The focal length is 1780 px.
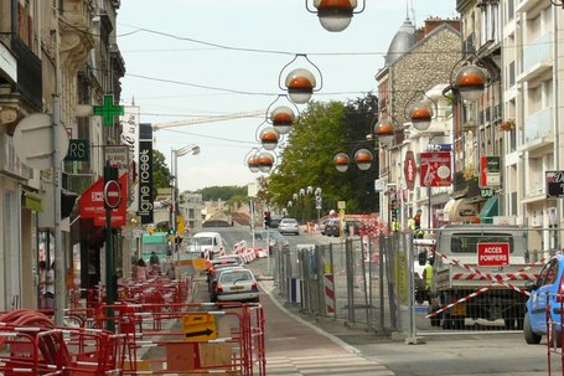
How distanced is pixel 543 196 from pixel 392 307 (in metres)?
37.2

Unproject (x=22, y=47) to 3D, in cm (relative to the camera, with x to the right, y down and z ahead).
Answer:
(-541, -292, 3775)

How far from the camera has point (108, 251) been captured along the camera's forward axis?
3823 cm

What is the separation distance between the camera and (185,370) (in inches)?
903

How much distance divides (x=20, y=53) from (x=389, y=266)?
8.75m

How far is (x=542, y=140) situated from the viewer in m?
71.4

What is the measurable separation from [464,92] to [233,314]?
17.8 meters

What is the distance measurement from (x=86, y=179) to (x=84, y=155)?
1623cm

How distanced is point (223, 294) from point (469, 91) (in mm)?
28723

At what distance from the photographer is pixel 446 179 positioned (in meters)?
40.7

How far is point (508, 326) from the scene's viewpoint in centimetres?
3673

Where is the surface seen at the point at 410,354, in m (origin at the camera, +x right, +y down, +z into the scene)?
(2.24, 2.89, 30.85)

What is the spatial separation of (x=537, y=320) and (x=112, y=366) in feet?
51.2

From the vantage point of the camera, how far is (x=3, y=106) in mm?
34017

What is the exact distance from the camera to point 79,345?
1946 cm

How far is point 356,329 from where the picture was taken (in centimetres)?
4392

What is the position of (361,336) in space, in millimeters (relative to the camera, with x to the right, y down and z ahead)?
(1766, 3315, 39574)

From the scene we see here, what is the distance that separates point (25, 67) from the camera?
37.1m
